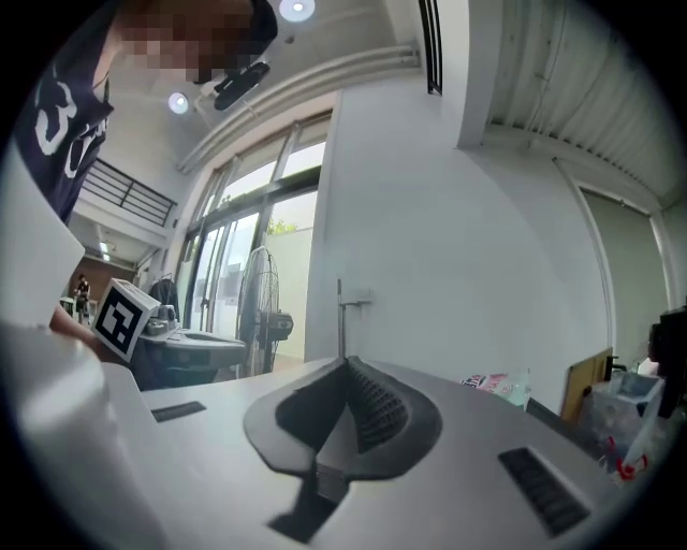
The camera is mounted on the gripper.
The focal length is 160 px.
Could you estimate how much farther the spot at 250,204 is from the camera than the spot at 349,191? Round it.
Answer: 0.8 metres
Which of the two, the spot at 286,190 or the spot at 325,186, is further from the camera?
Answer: The spot at 286,190
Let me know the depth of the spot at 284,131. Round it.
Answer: 2.5 metres
